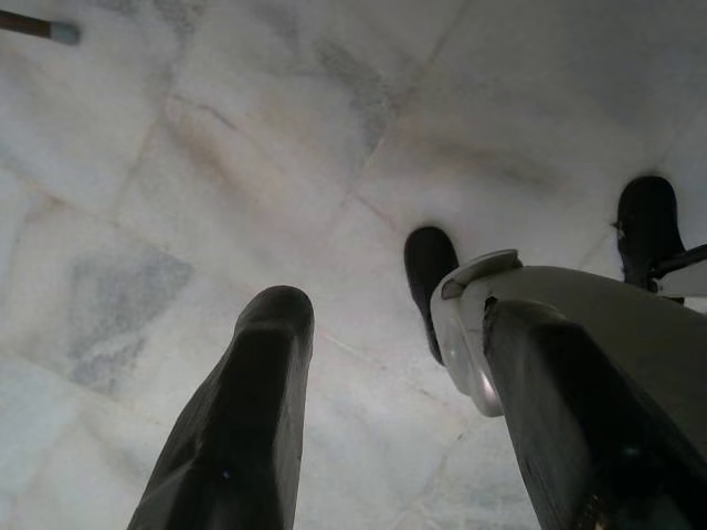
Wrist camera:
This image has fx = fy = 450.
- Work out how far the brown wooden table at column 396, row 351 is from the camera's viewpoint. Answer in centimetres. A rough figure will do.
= not in frame
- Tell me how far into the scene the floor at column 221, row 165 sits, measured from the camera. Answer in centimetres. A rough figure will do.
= 63
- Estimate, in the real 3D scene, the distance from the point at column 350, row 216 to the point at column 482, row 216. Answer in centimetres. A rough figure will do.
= 18
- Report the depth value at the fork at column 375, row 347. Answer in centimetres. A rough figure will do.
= can't see any fork
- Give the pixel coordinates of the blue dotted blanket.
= no blue dotted blanket in this image
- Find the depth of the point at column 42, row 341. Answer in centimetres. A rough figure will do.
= 70
